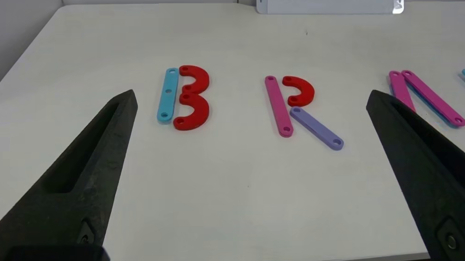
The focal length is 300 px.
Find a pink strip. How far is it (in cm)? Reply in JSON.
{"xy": [446, 111], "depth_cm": 41.2}
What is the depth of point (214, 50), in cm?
53.2
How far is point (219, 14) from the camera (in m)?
0.64
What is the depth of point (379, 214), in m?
0.30
